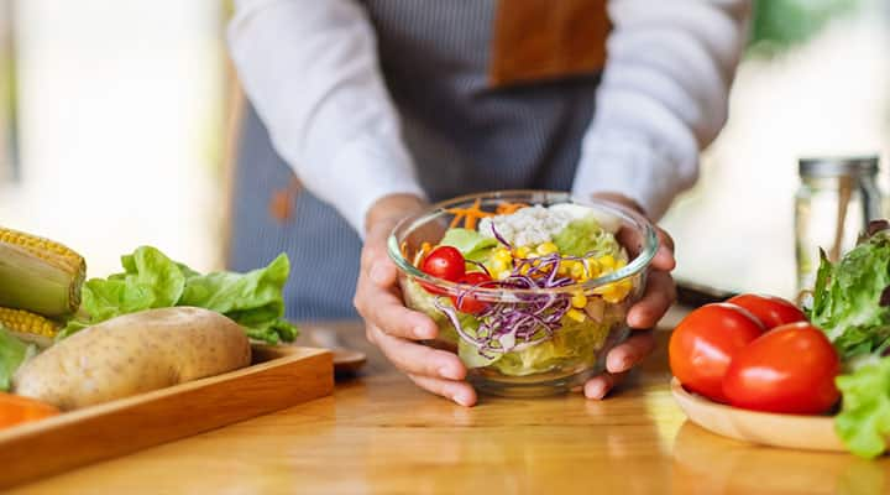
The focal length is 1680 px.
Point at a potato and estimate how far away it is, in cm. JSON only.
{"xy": [134, 357], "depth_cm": 102.3}
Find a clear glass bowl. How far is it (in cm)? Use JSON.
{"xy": [539, 349], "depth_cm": 107.9}
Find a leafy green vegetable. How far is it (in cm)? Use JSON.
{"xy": [189, 291], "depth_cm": 118.2}
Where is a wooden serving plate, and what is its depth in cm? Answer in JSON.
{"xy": [759, 423], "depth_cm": 97.6}
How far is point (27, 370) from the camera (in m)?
1.004
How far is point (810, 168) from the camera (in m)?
1.375
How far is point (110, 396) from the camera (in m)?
1.009
